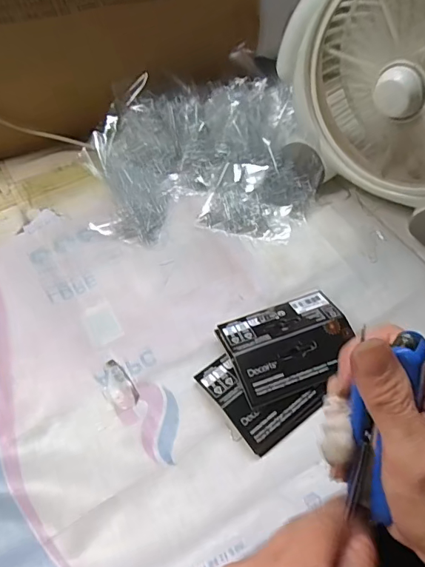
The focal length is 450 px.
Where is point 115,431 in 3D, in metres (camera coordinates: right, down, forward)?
(-0.076, 0.117, 0.352)

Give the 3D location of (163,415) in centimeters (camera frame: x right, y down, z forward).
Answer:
(-4.0, 10.7, 35.9)

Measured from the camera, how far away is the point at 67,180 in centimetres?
50.3

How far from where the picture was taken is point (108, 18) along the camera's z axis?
444 mm

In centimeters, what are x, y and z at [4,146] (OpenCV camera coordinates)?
(-23.7, -15.6, 50.9)

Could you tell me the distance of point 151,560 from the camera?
0.959 ft

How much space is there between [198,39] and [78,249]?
0.848 feet

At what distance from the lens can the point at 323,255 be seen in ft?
1.41

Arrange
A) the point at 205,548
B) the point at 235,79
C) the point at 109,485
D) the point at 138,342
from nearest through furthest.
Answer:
1. the point at 205,548
2. the point at 109,485
3. the point at 138,342
4. the point at 235,79

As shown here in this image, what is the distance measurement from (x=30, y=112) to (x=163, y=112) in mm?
143

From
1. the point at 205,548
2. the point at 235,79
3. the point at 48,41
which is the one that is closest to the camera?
the point at 205,548

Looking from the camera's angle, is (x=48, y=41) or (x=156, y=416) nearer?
(x=156, y=416)

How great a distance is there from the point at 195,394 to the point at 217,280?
11.0cm

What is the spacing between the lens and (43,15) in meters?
0.42

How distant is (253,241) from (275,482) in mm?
224

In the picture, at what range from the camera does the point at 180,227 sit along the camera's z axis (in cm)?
45.5

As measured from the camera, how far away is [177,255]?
1.433 feet

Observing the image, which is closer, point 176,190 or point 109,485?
point 109,485

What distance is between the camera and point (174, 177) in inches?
19.48

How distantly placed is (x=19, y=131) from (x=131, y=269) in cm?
21.7

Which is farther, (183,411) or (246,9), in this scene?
(246,9)

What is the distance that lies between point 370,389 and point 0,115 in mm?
472

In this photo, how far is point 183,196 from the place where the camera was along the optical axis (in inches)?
18.97
